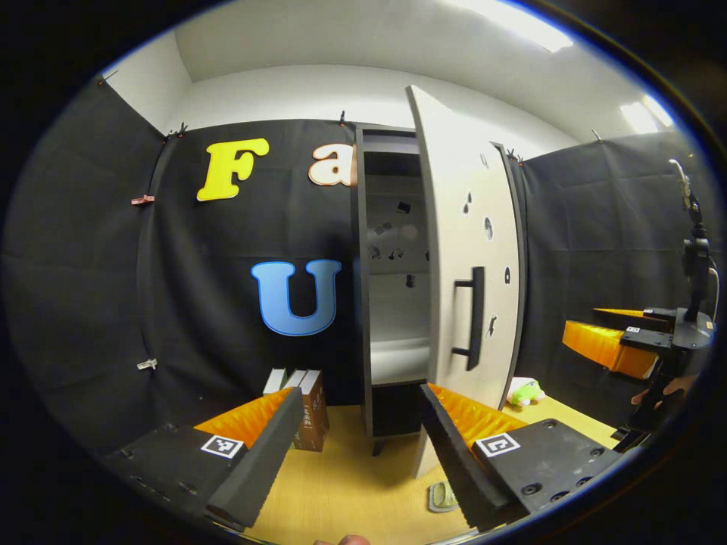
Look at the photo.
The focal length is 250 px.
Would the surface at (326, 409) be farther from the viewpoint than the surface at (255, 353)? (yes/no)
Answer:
No
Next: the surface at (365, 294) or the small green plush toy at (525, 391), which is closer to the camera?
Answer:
surface at (365, 294)
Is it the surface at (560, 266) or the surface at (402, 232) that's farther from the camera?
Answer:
surface at (560, 266)
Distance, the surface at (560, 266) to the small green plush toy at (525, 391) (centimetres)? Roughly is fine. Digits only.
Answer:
80
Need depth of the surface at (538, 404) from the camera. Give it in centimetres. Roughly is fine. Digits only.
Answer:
59
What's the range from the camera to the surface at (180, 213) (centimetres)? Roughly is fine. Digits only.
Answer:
69
